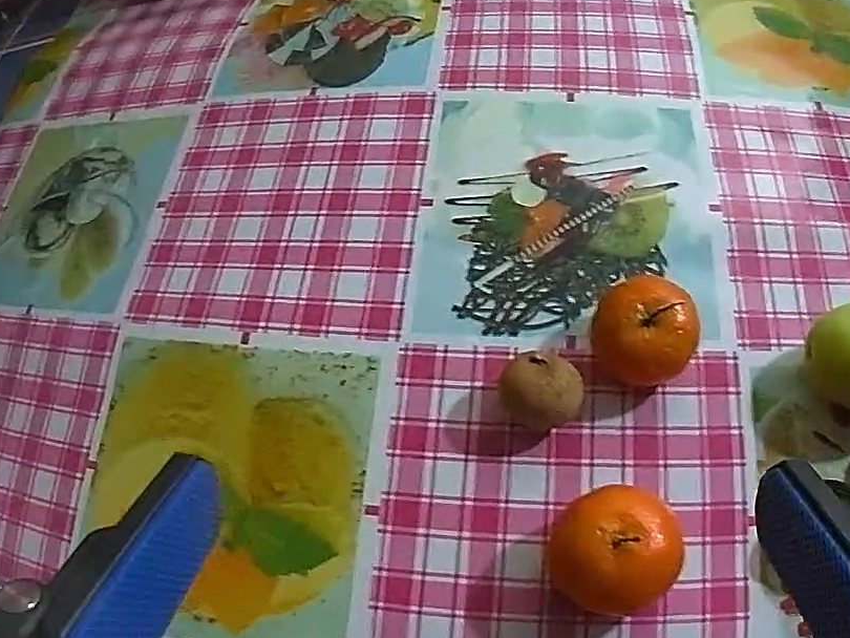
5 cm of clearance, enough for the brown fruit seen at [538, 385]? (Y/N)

Y

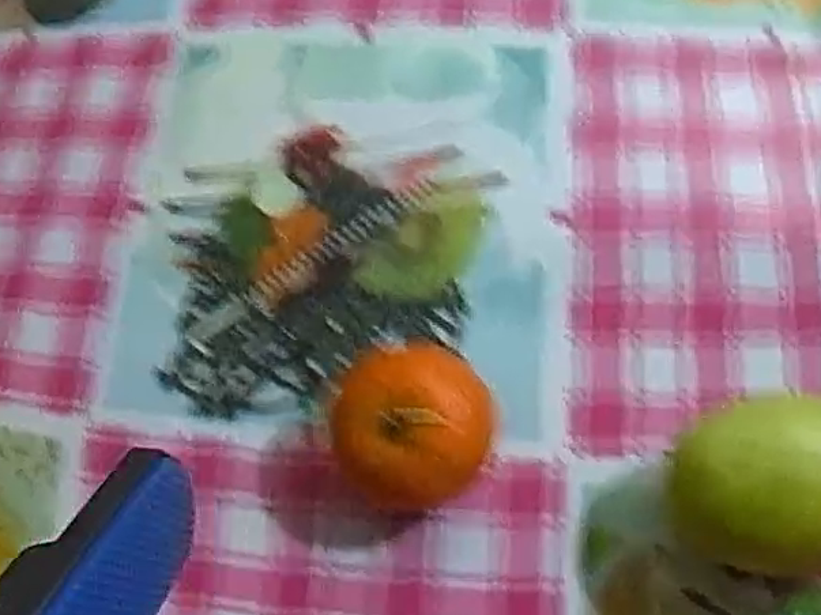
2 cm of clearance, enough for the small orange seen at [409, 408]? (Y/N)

N

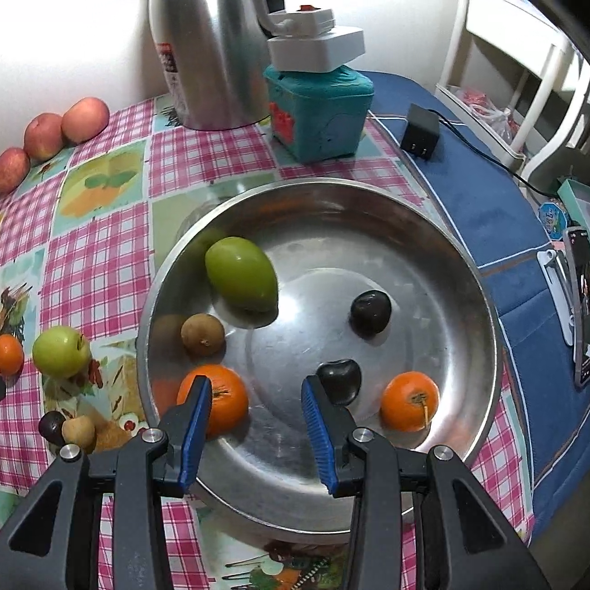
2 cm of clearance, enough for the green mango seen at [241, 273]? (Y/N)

N

